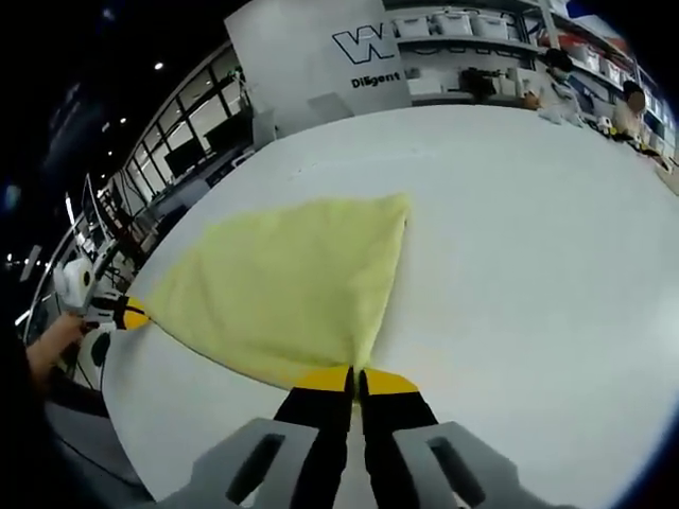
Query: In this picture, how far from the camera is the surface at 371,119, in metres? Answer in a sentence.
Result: That's 0.666 meters.
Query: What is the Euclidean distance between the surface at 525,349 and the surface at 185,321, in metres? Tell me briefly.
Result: Roughly 0.320 meters in a straight line.
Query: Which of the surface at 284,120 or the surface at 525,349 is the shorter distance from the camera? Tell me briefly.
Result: Closer: the surface at 525,349
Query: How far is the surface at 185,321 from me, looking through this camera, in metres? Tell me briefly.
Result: 0.202 meters.
